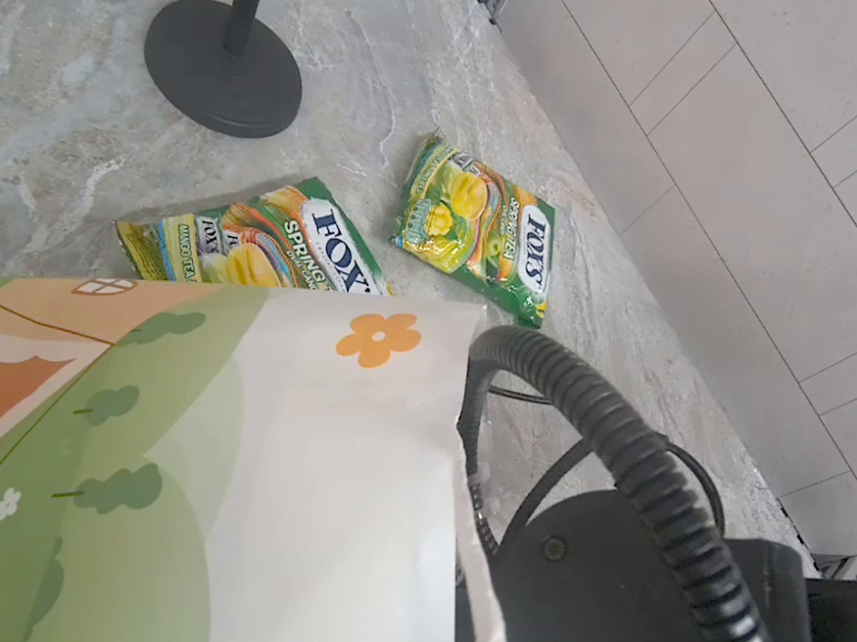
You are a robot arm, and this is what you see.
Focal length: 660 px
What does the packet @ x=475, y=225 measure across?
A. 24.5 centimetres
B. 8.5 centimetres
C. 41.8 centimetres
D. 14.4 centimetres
D
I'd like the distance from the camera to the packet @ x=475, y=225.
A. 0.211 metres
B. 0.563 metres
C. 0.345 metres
B
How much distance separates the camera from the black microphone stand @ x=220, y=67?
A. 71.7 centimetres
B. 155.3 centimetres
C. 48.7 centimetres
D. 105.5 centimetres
C
